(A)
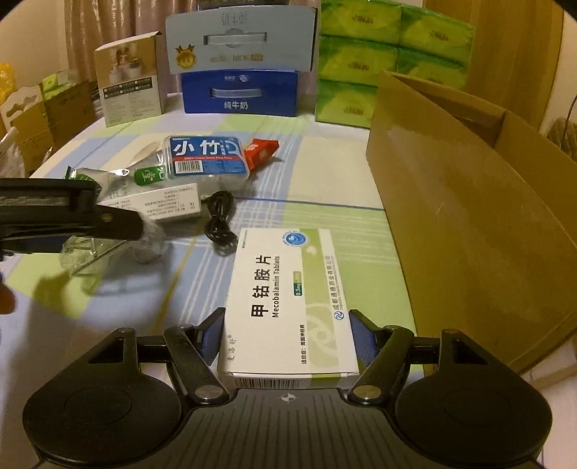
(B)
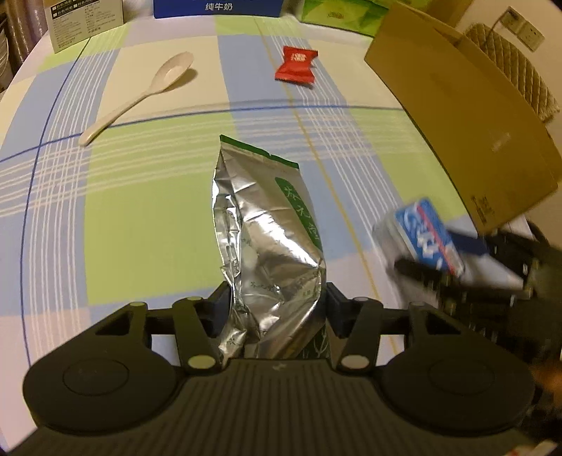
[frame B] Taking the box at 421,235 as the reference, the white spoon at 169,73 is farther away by 46 mm.
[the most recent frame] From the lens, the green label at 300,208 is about 147 mm away.
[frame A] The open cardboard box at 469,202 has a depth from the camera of 115 mm.
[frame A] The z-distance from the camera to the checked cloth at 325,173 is 317 mm.
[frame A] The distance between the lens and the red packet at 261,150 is 303 mm.
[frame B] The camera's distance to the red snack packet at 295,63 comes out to 276 mm.
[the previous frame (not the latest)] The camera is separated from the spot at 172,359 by 72 mm.
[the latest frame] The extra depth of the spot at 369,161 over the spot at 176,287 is 93 mm.
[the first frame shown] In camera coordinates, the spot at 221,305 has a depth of 185 mm.
